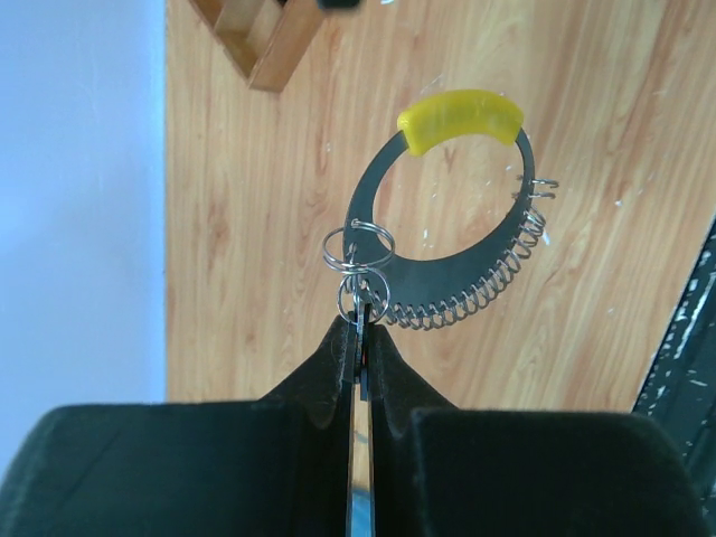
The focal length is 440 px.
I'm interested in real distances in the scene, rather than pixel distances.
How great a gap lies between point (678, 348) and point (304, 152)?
1.331 ft

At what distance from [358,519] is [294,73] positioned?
0.536 metres

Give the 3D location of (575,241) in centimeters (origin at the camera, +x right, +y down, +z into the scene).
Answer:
(16.7, -2.5, 34.4)

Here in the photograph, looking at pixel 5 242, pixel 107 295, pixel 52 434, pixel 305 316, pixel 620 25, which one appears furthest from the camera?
pixel 107 295

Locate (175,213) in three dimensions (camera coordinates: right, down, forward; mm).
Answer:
(-311, -97, 713)

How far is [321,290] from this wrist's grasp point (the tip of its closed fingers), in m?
0.387

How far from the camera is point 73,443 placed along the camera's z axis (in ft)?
0.105

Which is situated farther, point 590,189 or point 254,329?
point 254,329

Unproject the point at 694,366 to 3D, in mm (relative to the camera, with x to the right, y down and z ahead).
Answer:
(236, 67, 310)

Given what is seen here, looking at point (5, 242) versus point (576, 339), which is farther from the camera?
point (5, 242)

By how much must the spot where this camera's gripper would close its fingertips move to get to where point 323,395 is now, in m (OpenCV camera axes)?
(-0.007, 0.004, -0.069)

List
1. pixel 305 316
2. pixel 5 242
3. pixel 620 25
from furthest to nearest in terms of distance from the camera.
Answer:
pixel 5 242
pixel 305 316
pixel 620 25

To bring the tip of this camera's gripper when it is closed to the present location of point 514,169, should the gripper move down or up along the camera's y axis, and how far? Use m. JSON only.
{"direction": "up", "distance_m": 0.104}

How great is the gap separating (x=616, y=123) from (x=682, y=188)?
0.064 metres

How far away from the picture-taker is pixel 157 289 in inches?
31.49

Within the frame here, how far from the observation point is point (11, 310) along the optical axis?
2.075ft

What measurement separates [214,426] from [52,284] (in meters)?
0.783

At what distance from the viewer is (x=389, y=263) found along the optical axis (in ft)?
0.523

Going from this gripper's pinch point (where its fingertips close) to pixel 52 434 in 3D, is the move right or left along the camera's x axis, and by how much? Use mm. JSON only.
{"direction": "left", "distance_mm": 23}

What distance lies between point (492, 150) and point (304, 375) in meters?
0.329

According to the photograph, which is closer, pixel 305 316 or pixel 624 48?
pixel 624 48

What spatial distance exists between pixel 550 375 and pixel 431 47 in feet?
1.011

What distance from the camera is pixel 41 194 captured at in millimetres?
612

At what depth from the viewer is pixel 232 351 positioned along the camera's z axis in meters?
0.682

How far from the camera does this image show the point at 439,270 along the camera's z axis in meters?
0.185

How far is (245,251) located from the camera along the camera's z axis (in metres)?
0.613

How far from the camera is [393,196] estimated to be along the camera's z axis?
44.4 centimetres
